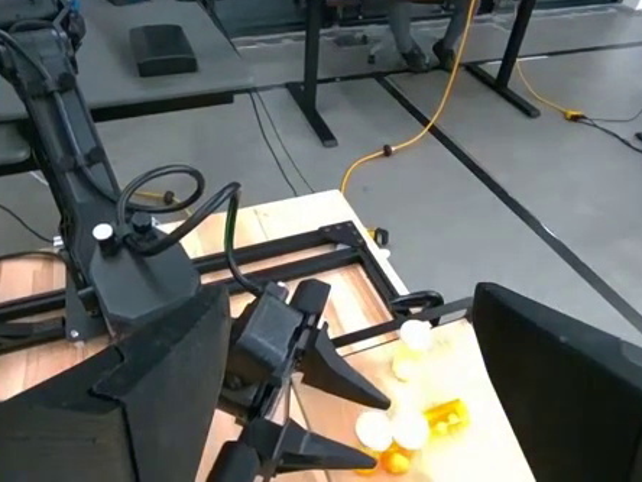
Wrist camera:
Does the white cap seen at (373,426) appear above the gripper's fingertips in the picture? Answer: No.
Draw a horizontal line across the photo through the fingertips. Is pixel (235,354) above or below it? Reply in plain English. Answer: Pixel (235,354) appears below the fingertips in the photo.
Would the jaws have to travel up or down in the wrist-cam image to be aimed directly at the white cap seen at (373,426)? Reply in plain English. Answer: As shown by the wrist cam, the gripper reaches the white cap seen at (373,426) in aim by moving down.
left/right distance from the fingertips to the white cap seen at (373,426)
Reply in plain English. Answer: The off-center distance of the white cap seen at (373,426) from the gripper centerline is 3.2 cm to the right.
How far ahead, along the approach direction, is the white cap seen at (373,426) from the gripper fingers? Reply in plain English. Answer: Along the tool axis, the white cap seen at (373,426) sits beyond the tool tip by 17.1 cm.
